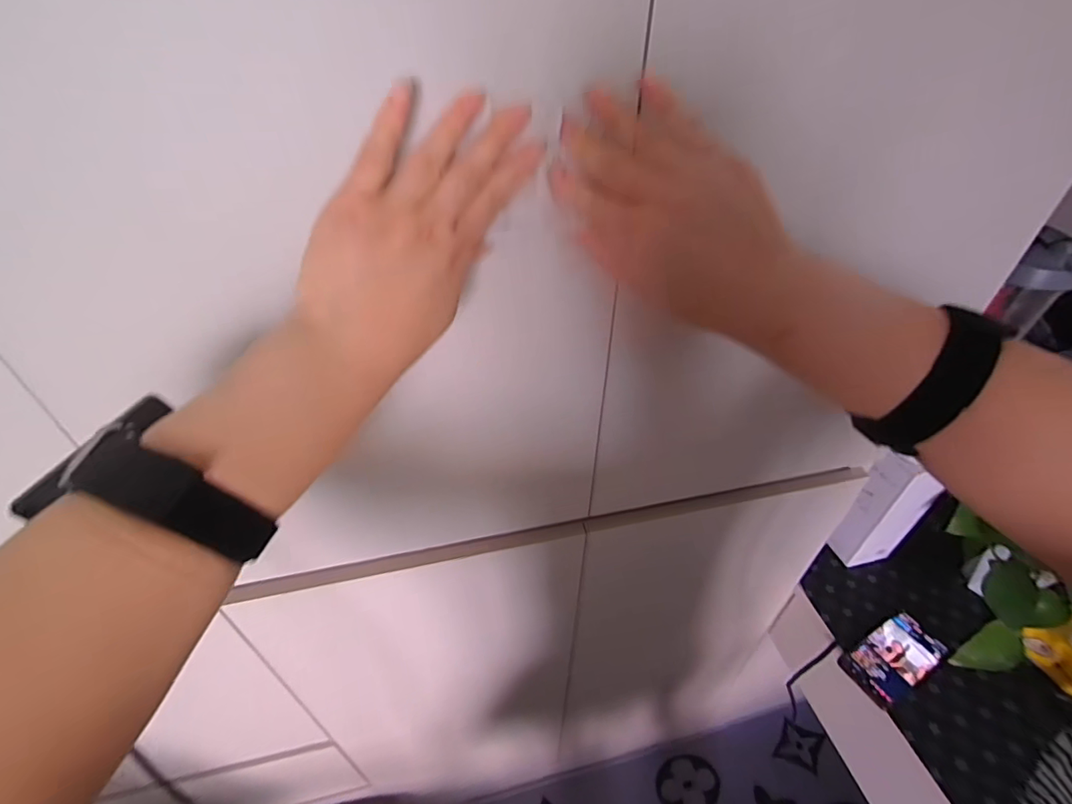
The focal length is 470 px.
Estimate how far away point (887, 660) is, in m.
0.71
